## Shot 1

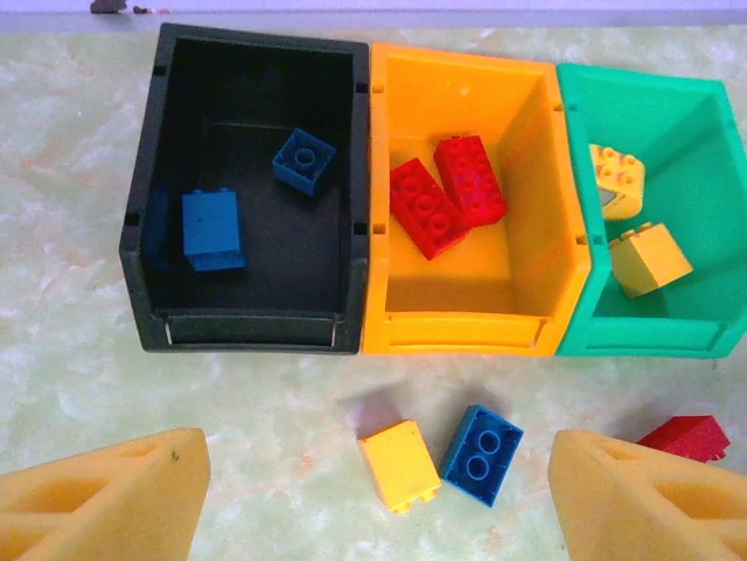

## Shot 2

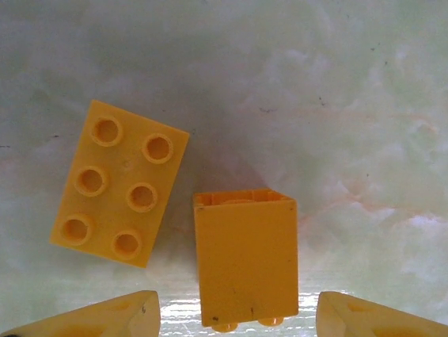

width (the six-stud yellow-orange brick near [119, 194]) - 0.032 m
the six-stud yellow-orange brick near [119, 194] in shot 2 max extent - 0.046 m
